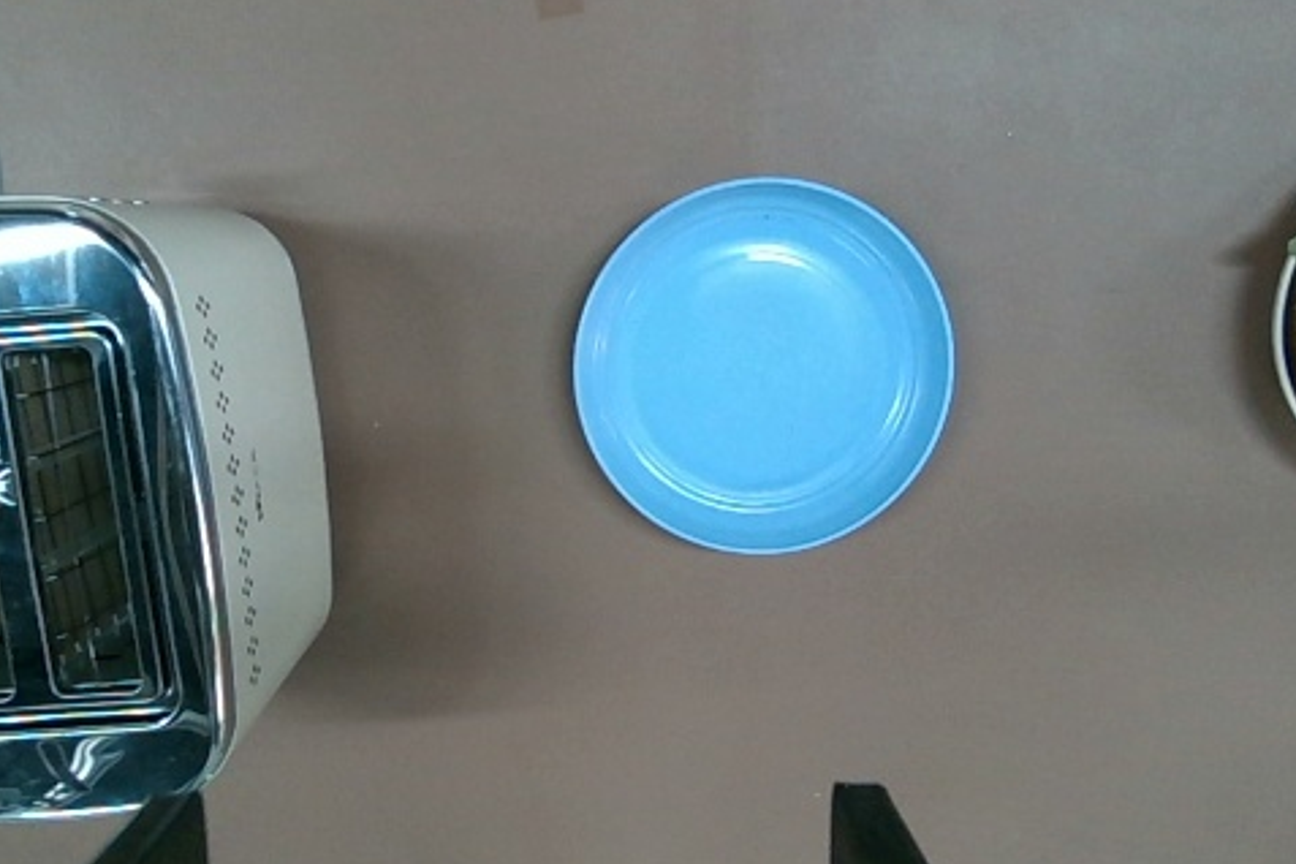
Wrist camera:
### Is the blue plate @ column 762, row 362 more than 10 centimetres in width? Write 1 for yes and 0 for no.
1

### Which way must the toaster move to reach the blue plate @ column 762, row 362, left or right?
right

